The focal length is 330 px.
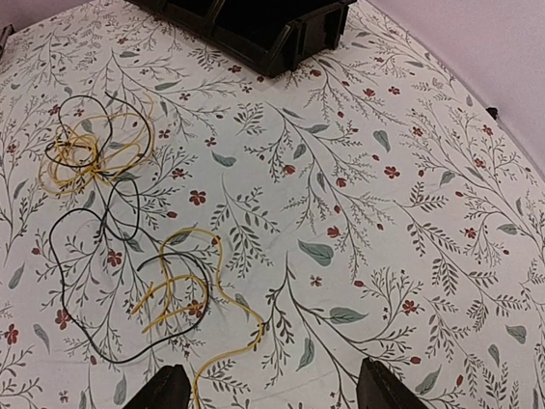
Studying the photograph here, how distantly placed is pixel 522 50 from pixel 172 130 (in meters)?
0.483

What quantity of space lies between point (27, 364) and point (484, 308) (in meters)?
0.427

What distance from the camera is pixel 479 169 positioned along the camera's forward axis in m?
0.346

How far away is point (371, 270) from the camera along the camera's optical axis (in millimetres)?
277

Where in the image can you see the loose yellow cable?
(205,295)

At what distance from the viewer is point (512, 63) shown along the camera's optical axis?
361 mm

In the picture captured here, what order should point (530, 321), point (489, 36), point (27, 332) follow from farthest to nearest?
point (489, 36) > point (530, 321) > point (27, 332)

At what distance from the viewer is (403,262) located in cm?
28.2

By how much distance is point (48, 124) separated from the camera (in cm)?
34.6

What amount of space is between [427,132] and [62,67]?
20.95 inches

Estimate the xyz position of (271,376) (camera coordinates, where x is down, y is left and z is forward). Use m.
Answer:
(0.132, 0.000, 0.229)

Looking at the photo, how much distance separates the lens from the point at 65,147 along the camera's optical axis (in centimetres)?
32.7

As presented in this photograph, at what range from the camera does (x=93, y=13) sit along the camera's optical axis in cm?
49.5

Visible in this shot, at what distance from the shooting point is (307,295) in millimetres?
263

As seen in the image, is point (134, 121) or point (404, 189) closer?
point (404, 189)

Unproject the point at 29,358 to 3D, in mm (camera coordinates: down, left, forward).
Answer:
(135, 215, 213)

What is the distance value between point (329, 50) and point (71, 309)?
0.452 metres

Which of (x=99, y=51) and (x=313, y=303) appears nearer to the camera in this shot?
(x=313, y=303)
